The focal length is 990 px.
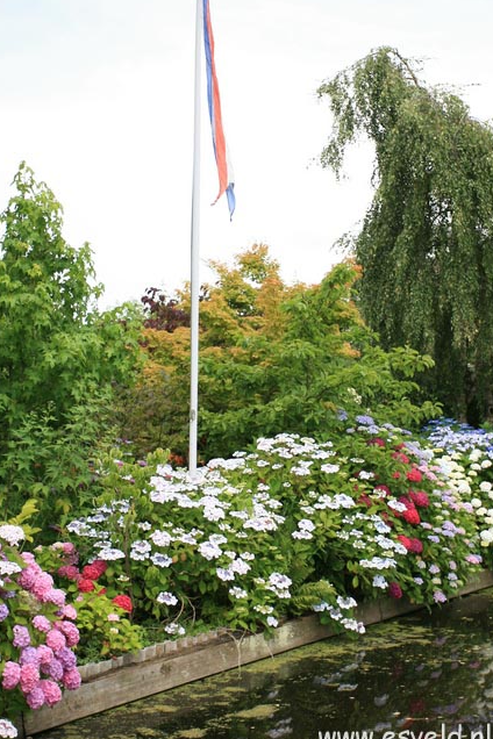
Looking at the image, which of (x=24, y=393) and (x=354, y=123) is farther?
(x=354, y=123)

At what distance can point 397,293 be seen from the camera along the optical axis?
1132 cm

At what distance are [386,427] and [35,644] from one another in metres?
4.52

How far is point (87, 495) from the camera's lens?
20.8 ft

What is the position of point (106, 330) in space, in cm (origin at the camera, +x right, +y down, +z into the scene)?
(-101, -28, 716)

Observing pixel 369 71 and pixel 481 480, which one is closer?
pixel 481 480

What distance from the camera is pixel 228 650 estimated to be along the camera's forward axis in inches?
238

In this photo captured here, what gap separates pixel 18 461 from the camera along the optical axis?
6577 millimetres

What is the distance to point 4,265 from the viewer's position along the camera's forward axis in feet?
23.6

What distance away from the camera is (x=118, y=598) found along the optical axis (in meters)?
5.64

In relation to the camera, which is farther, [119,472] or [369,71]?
[369,71]

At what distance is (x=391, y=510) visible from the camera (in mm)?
7641

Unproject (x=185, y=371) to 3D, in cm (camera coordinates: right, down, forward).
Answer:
(-58, 1, 947)

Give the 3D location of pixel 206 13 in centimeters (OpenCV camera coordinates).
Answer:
(-35, -310, 847)

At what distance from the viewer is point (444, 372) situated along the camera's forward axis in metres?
11.8

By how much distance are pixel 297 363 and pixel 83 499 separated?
298cm

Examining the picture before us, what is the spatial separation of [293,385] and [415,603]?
215cm

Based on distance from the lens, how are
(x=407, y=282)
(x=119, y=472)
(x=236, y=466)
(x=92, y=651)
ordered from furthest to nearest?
1. (x=407, y=282)
2. (x=236, y=466)
3. (x=119, y=472)
4. (x=92, y=651)

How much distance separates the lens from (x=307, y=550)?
680 cm

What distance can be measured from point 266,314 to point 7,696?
632cm

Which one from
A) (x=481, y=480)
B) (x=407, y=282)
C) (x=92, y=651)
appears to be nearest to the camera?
(x=92, y=651)

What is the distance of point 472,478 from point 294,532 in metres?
3.02

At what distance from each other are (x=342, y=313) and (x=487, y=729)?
4949 millimetres
